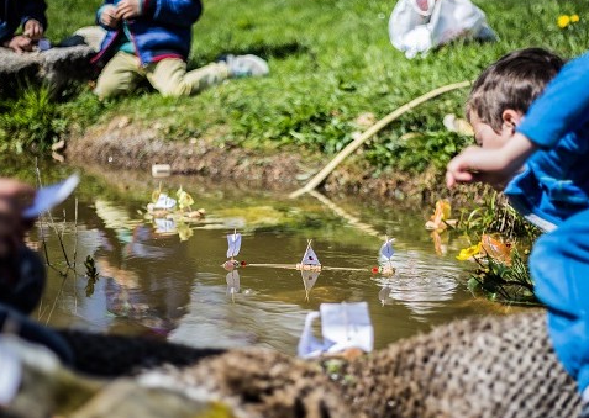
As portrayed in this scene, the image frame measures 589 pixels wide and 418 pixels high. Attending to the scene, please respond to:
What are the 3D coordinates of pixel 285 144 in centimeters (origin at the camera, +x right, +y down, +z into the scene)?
(-5, -40, 666)

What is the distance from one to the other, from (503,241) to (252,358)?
8.70ft

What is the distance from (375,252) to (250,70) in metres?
4.32

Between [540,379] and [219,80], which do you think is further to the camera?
[219,80]

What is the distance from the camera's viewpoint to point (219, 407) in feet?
6.12

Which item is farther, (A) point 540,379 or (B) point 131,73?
(B) point 131,73

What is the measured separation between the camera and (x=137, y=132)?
7.37 metres

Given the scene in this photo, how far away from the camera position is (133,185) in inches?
253

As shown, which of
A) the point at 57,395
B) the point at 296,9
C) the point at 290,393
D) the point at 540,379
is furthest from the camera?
the point at 296,9

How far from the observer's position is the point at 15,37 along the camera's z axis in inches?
353

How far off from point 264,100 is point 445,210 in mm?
2941

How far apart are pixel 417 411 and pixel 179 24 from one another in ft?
22.7

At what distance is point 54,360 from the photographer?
67.4 inches

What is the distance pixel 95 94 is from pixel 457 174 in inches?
242

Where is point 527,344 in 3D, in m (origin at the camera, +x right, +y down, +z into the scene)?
(0.55, 0.32, 2.49)

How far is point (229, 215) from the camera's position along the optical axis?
5424 millimetres

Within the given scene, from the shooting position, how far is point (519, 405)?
2.37 m

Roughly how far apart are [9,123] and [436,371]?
616 cm

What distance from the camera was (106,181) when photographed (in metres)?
6.56

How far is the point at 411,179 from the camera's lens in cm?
591

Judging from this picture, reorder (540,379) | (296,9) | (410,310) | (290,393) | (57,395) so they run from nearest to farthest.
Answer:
(57,395), (290,393), (540,379), (410,310), (296,9)

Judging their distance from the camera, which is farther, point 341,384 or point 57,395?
point 341,384

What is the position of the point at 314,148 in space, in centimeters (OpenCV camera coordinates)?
(12, -37, 650)
